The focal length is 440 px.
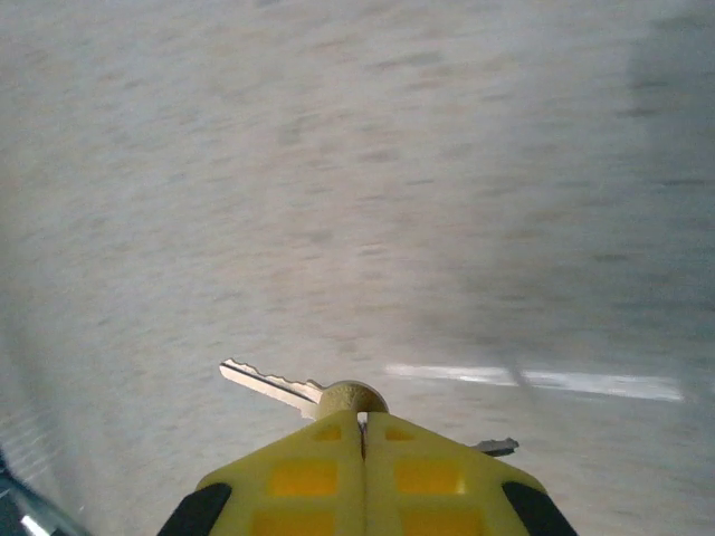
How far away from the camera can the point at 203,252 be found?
0.577ft

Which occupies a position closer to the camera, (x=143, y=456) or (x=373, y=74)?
(x=373, y=74)

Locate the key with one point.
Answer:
[269, 385]

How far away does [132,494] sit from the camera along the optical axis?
0.337m

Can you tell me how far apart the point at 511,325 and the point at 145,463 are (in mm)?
289

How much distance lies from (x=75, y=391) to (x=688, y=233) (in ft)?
1.288

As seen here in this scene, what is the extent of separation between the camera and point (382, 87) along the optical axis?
0.356 feet

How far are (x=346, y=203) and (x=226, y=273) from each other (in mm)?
69

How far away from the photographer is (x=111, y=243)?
220 mm

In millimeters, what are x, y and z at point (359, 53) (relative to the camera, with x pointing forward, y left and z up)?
(109, 0, 55)

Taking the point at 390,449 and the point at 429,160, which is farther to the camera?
the point at 429,160

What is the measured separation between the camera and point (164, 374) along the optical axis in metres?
0.233

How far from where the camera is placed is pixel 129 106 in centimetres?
17.3

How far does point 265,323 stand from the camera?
168mm

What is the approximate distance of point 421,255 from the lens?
0.387 ft

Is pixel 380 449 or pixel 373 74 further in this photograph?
pixel 373 74

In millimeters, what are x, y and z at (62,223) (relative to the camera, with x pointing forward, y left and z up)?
(248, 170, 28)

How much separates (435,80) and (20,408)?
56.6cm
